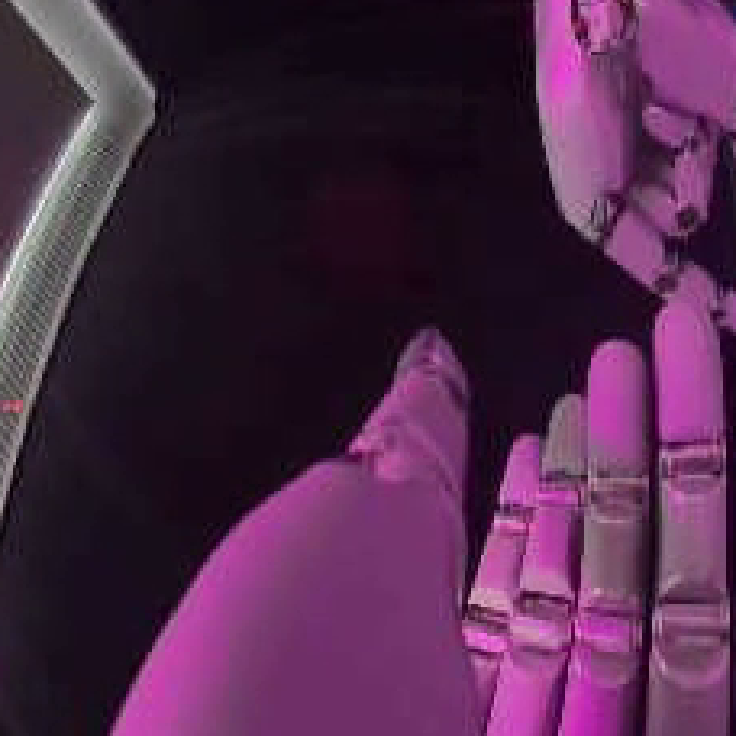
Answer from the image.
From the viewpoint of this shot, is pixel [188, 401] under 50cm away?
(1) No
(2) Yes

(1)

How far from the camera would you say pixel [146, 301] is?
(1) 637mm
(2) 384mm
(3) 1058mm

(3)

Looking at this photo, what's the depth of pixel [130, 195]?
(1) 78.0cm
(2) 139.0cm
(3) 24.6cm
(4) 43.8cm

(2)

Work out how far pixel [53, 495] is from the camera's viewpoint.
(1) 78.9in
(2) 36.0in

(2)

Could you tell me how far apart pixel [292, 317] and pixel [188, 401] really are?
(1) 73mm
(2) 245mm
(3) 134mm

(2)

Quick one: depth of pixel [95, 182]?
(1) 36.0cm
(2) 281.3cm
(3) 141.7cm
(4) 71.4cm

(3)

